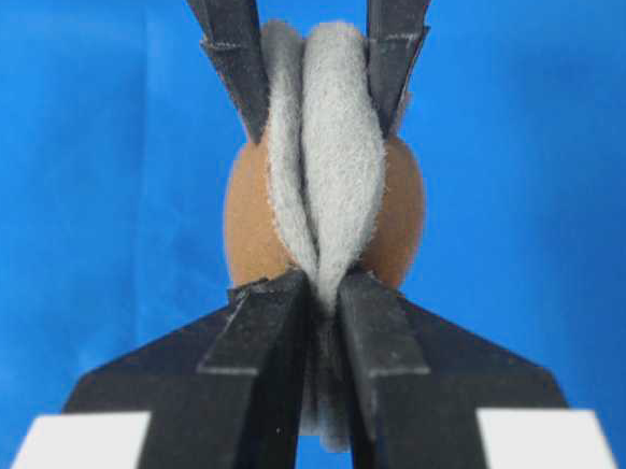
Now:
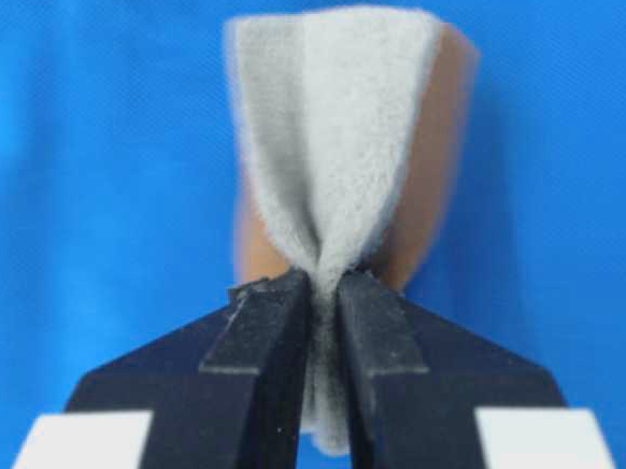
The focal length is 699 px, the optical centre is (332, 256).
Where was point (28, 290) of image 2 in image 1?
out of view
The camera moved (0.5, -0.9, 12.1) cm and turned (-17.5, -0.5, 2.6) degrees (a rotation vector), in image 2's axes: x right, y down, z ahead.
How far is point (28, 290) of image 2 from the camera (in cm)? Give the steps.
In image 1: out of view, so can't triangulate
Estimated depth ≈ 19.4 cm
